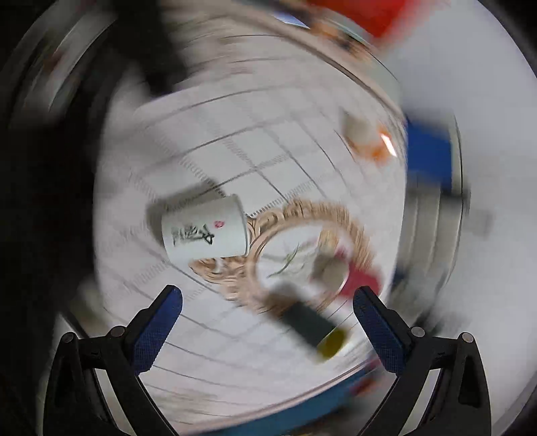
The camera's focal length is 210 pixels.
| breadth of the white cup located at (211, 229) (centimetres) | 5.7 |
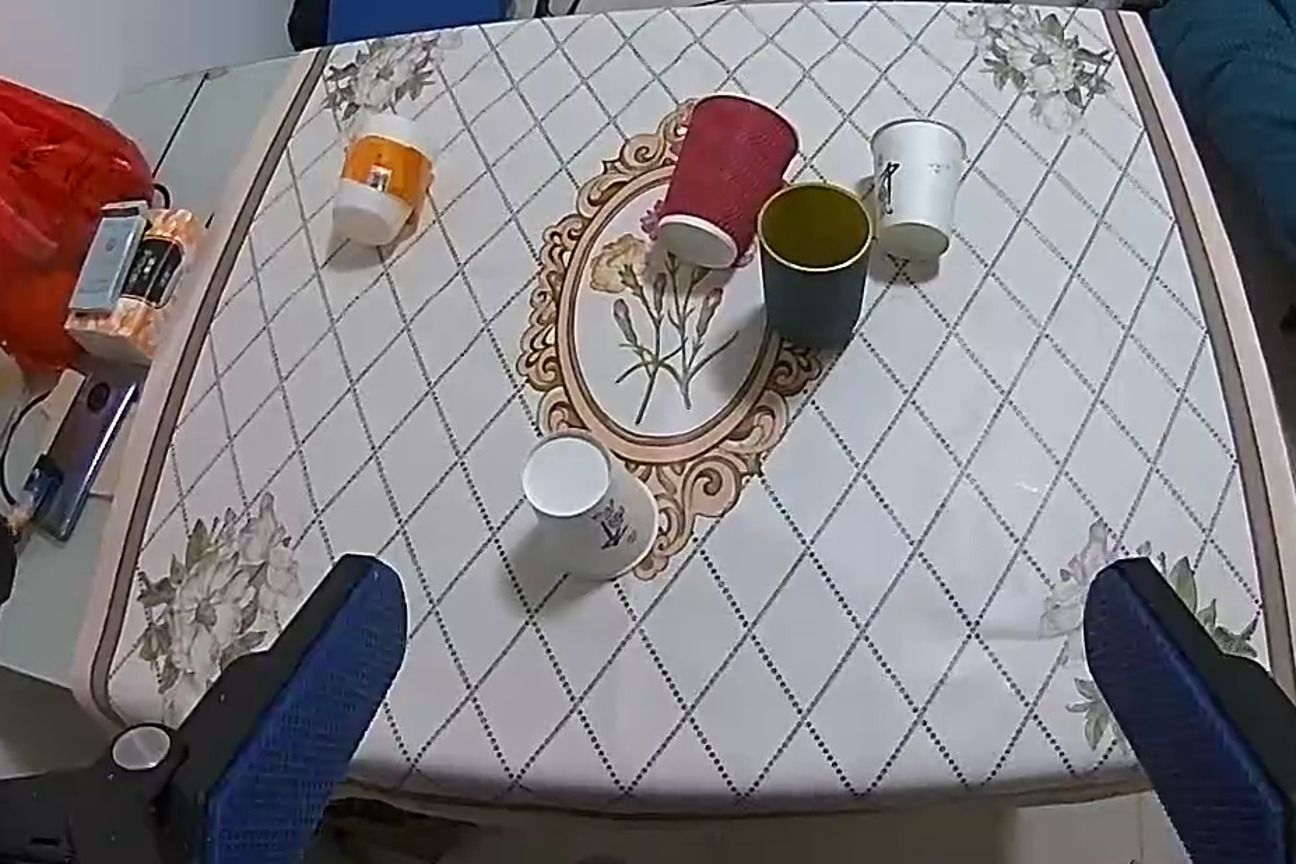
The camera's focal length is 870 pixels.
| breadth of the dark cup located at (814, 227) (centimetres) | 6.3 |
